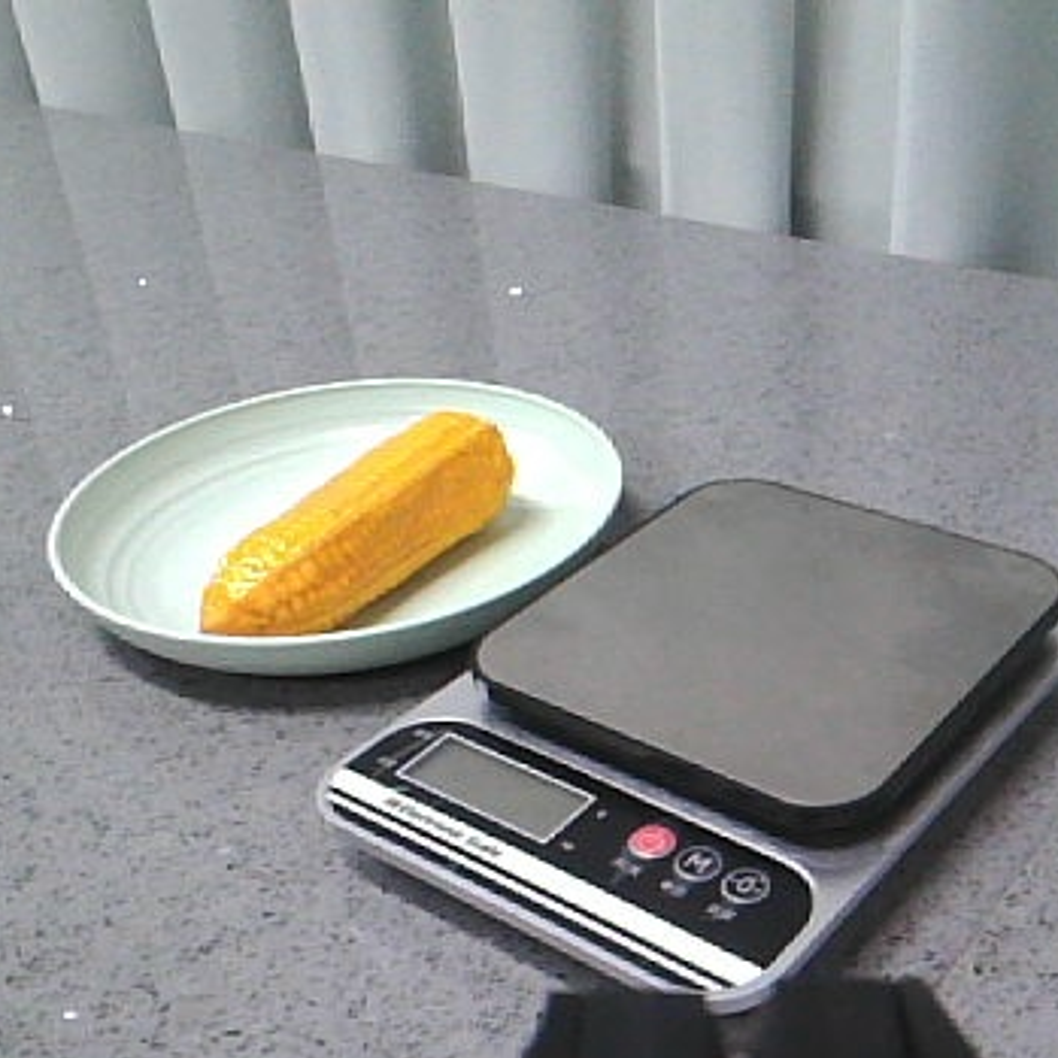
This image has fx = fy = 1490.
breadth of the corn: 4.3 cm
